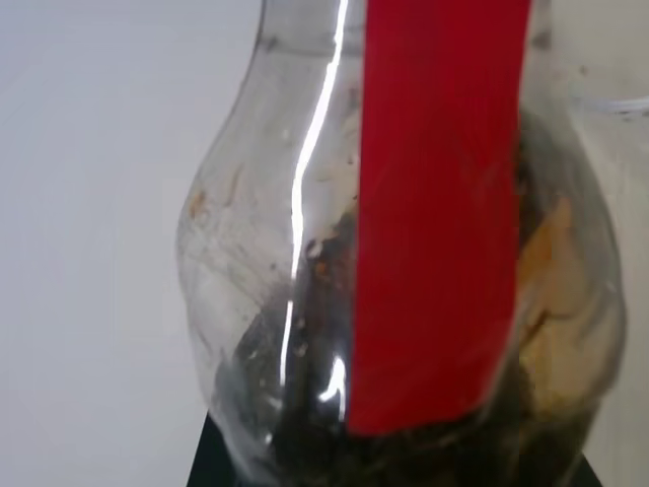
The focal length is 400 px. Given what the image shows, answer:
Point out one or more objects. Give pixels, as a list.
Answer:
- red label [436, 202]

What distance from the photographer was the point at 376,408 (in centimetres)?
7.0

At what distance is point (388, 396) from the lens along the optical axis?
83 mm

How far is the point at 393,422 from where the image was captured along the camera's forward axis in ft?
0.21

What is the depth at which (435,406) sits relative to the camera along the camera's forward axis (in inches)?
2.87

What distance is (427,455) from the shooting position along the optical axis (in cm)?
6.1

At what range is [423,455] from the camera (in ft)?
0.20
